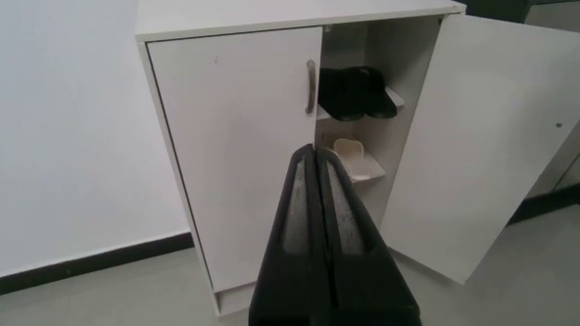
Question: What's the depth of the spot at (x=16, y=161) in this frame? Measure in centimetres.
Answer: 71.3

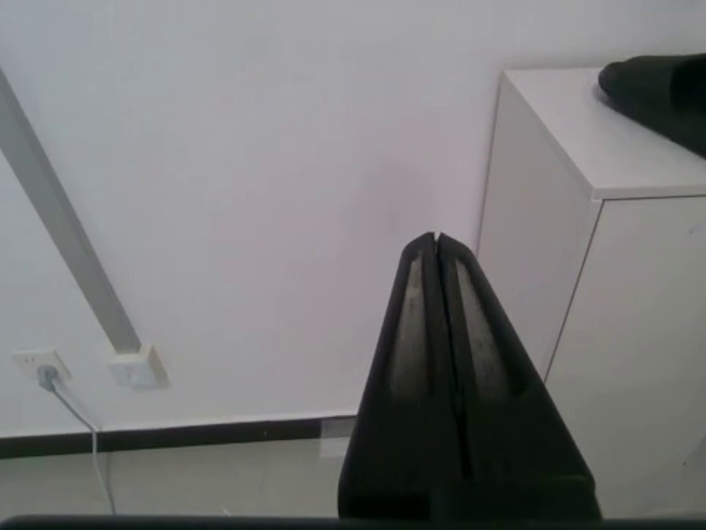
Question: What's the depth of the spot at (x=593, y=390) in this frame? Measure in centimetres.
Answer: 48.9

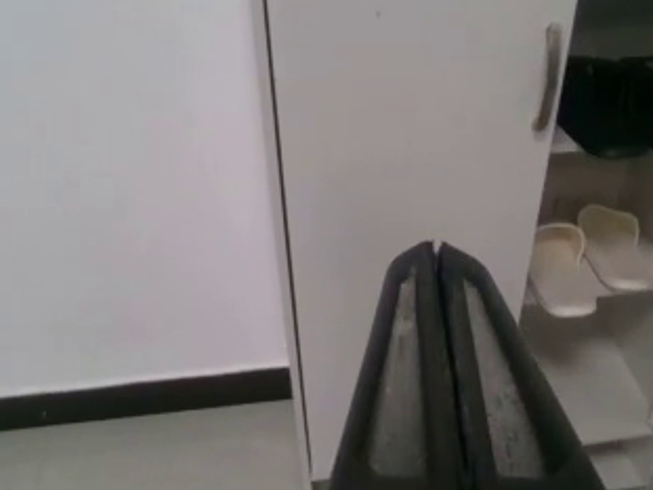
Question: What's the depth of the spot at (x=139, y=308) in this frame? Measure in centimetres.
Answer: 102.1

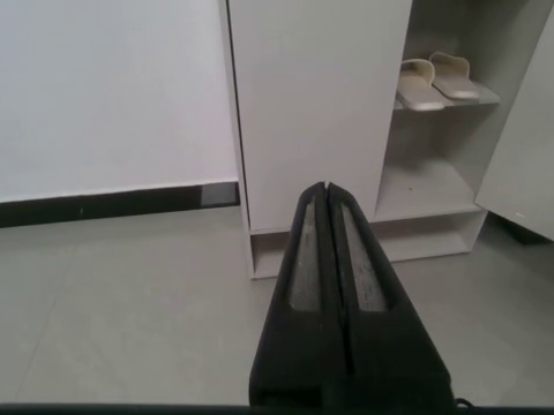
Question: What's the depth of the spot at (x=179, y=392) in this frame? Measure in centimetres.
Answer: 67.9

